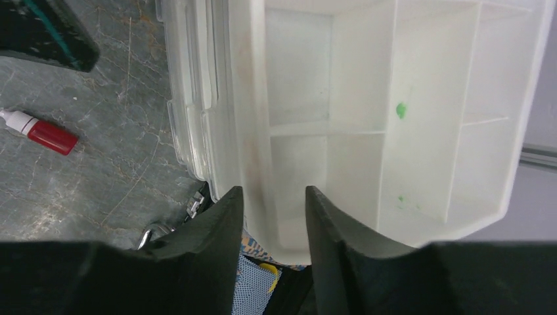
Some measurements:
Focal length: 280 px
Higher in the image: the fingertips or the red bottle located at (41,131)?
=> the red bottle located at (41,131)
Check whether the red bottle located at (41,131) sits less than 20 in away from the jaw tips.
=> yes
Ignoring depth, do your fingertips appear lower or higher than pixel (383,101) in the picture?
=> lower
